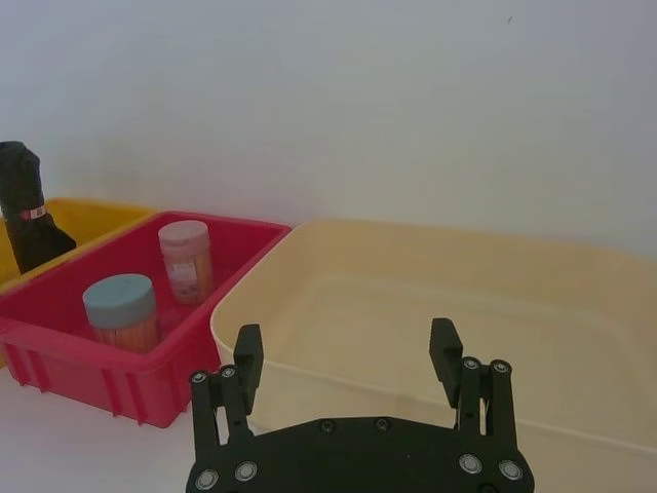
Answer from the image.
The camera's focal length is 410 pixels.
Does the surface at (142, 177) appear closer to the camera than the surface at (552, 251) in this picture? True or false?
false
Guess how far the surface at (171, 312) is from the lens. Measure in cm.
42.0
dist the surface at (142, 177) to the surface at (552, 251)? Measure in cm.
48.7
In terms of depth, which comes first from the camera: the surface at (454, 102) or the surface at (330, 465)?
surface at (330, 465)
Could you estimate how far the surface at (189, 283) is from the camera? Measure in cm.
41.9
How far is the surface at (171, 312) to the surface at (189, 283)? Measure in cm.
3.6
